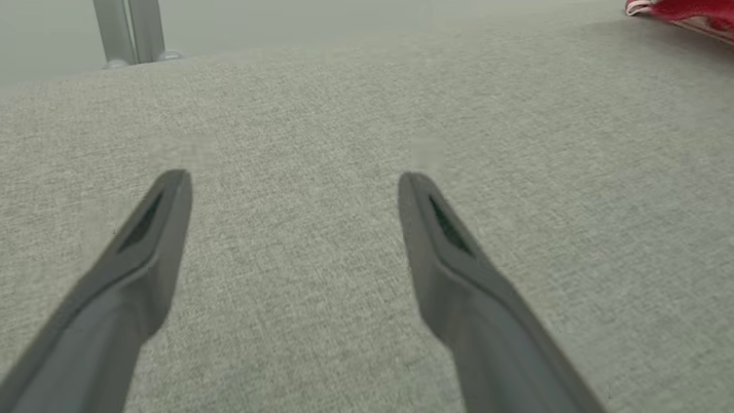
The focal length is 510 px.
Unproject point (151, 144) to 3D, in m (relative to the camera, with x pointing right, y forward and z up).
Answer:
(-0.099, 0.217, 0.028)

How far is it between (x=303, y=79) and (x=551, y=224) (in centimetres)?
15.6

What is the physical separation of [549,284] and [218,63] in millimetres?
236

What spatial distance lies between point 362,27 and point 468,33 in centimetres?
39.6

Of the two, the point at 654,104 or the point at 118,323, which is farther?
the point at 654,104

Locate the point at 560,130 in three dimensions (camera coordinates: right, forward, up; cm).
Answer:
(9.2, 25.6, 3.7)

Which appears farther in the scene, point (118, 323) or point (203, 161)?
point (203, 161)

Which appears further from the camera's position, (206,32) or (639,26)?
(206,32)

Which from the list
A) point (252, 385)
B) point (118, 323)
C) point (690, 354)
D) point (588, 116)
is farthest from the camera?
point (588, 116)

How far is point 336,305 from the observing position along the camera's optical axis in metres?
0.16

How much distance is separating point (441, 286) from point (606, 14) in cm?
42.6

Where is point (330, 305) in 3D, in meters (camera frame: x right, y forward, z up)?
(-0.012, 0.160, -0.031)

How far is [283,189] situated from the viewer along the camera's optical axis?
200 mm

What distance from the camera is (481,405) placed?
0.08 m

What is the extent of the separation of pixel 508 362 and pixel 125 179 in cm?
17.2

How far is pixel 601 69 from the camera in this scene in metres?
0.32

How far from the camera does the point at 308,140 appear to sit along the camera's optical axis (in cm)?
23.0

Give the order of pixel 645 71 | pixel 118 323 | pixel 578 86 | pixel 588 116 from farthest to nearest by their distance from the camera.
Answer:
pixel 645 71 > pixel 578 86 > pixel 588 116 > pixel 118 323

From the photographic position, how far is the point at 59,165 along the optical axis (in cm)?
19.9

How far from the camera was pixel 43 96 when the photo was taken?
25.9 cm

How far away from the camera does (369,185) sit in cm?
20.8

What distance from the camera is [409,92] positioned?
27.6 cm

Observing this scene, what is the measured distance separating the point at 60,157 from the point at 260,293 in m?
0.12
